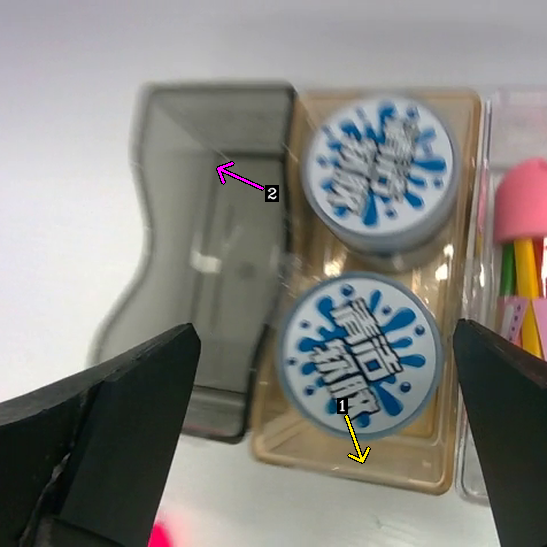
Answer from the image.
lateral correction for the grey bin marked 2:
6.9 cm to the left
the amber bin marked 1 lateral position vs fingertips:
1.3 cm to the right
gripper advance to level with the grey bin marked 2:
14.9 cm
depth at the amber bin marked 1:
17.7 cm
